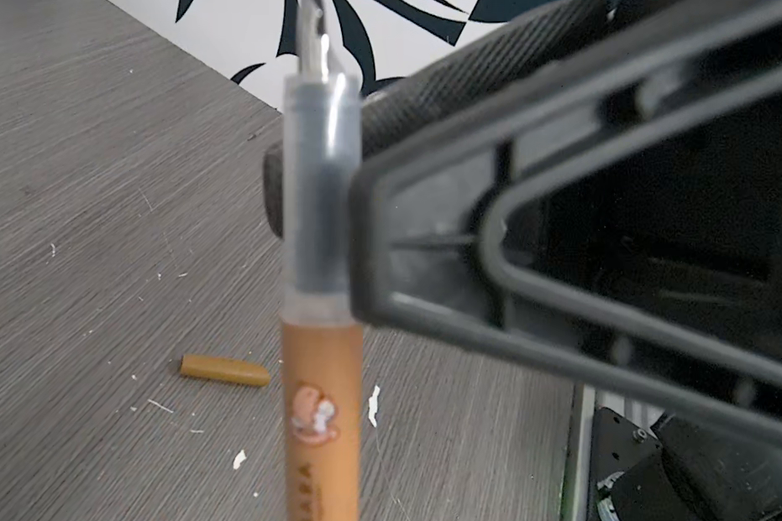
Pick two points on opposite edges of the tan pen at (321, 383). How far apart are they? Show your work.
Actual size ≈ 1.1 cm
Edges: (283, 383), (360, 383)
Size in pixels = 360 - 283 = 77 px
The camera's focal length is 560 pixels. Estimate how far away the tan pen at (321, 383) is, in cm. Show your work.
Distance from the camera = focal length * actual size / size in pixels = 560 * 1.1 / 77 = 8.0 cm
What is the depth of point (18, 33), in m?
0.555
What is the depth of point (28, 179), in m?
0.429
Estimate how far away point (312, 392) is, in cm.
7.7
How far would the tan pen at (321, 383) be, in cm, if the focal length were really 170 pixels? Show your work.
Distance from the camera = focal length * actual size / size in pixels = 170 * 1.1 / 77 = 2.4 cm
